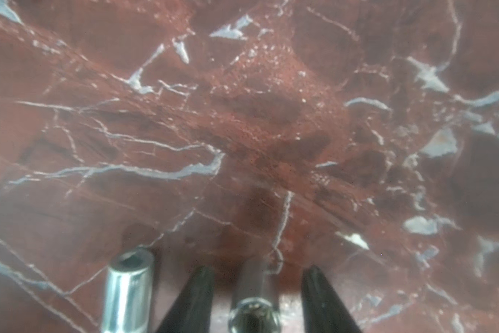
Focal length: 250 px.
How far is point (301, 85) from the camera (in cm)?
10.0
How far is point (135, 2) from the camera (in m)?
0.100
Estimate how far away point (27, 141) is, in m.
0.106
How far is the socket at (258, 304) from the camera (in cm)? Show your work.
Real size ≈ 1.6 cm
Opposite edges: (231, 307), (278, 302)
Size in pixels = sqrt((278 - 231)^2 + (307 - 302)^2) = 47 px
Depth = focal length * real size / size in pixels = 250 * 1.6 / 47 = 8.5 cm
